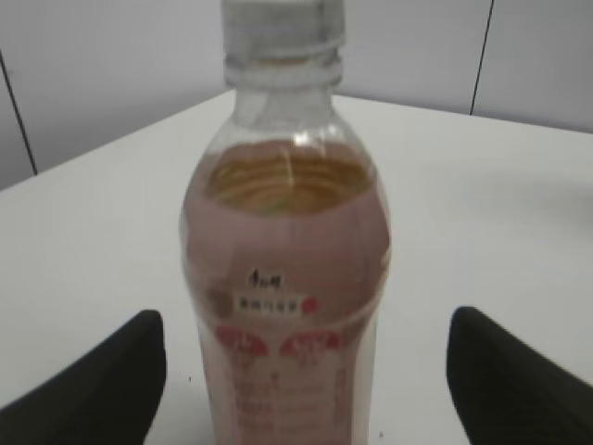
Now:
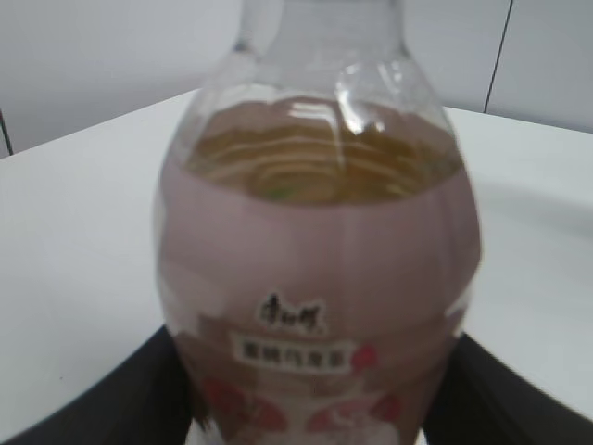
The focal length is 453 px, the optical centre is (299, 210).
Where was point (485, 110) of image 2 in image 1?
[471, 112]
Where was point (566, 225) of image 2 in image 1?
[534, 217]
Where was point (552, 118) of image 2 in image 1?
[534, 117]
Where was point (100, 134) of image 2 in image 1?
[116, 151]
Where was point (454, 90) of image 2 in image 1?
[441, 94]
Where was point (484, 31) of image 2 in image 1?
[465, 39]
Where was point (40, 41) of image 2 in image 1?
[59, 69]
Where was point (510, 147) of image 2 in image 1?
[490, 147]
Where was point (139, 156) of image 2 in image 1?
[150, 169]
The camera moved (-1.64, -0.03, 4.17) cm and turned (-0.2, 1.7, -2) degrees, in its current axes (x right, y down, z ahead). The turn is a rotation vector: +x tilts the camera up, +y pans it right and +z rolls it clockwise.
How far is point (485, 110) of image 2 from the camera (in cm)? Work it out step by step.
Match in image 1: (471, 112)
Lens distortion: small
Corrected for the turn = (471, 112) rotated by (0.2, -1.7, 2) degrees = (459, 117)
Shift in x = 459 − 485 = -26 px
Pixels from centre = 459 − 299 = 160 px
Depth = (focal length × move right − pixels from centre × move ahead) ÷ shift = (453 × (-1.64) − 160 × 4.17) ÷ (-26) = (-742.92 − 667.2) ÷ (-26) = -1410.12 ÷ (-26) = 54.2 cm
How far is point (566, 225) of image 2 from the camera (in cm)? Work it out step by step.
Match in image 1: (534, 217)
Lens distortion: small
Corrected for the turn = (534, 217) rotated by (0.2, -1.7, 2) degrees = (517, 223)
Shift in x = 517 − 566 = -49 px
Pixels from centre = 517 − 299 = 218 px
Depth = (focal length × move right − pixels from centre × move ahead) ÷ shift = (453 × (-1.64) − 218 × 4.17) ÷ (-49) = (-742.92 − 909.06) ÷ (-49) = -1651.98 ÷ (-49) = 33.7 cm
